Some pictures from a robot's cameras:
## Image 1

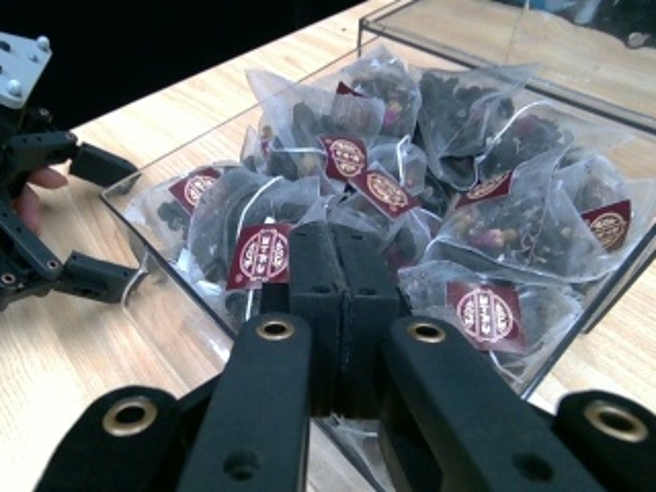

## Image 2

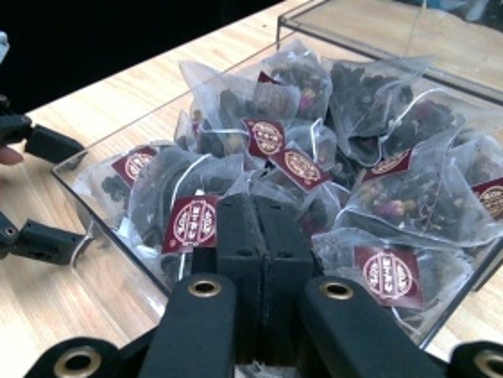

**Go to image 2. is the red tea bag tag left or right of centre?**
right

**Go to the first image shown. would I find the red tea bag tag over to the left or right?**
right

